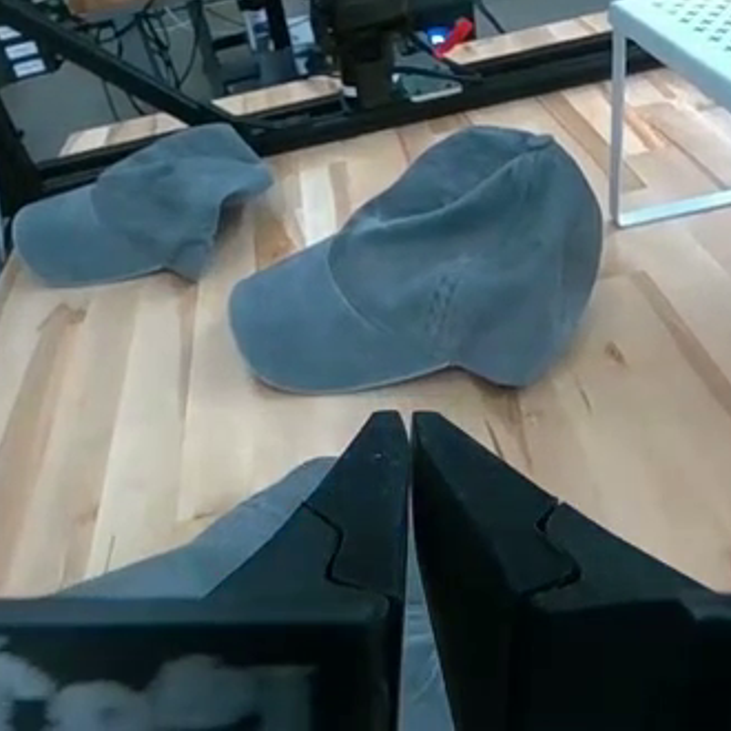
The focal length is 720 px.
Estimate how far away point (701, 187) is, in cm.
53.7
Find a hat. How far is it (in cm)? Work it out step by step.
Pixel: (448, 280)
Edges: (302, 391), (590, 188)
Apparent span = √((590 − 302)² + (391 − 188)²) = 352 px
Real span ≈ 20.5 cm
Depth = focal length × real span ÷ apparent span = 720 × 20.5 ÷ 352 = 41.9 cm
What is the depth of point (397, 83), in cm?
73.1
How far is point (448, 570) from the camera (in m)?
0.085
